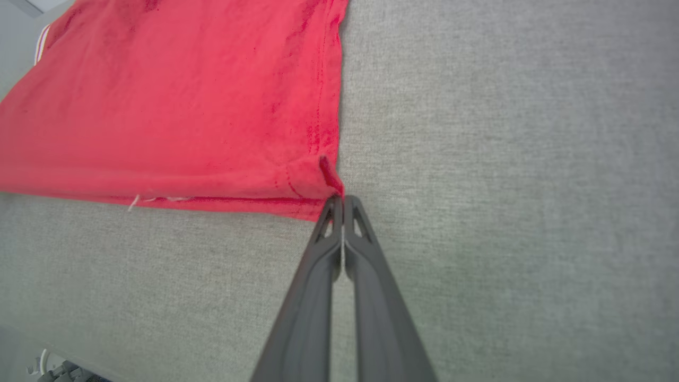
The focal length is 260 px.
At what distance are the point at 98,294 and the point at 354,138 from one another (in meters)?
0.205

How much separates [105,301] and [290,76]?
0.199m

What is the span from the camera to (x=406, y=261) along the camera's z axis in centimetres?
12.9

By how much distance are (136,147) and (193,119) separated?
51 millimetres

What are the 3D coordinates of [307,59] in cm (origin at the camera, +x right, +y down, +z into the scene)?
(-2.0, -8.6, 17.3)

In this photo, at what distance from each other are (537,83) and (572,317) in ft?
0.383

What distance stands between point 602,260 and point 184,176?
23.0 cm

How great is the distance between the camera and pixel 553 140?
0.127 metres

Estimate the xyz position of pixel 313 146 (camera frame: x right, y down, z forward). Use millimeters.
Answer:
(-14, -25, 153)

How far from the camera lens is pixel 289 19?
0.609 feet

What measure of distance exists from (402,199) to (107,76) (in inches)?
11.20

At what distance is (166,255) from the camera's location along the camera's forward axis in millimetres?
164

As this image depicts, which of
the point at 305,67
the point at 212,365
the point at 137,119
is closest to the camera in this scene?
the point at 212,365

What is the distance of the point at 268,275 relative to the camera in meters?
0.144

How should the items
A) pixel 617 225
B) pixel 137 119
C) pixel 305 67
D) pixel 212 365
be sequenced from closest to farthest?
pixel 617 225 < pixel 212 365 < pixel 305 67 < pixel 137 119

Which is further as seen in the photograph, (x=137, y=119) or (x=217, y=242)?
(x=137, y=119)

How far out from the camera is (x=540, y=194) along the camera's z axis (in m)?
0.122

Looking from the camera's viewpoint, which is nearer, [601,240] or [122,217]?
[601,240]

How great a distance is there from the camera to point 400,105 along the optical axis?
0.493ft

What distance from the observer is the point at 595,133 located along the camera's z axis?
4.85 inches

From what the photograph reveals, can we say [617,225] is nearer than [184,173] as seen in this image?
Yes

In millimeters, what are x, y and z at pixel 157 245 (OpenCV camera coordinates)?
(-118, 37, 167)

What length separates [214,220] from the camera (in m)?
0.160
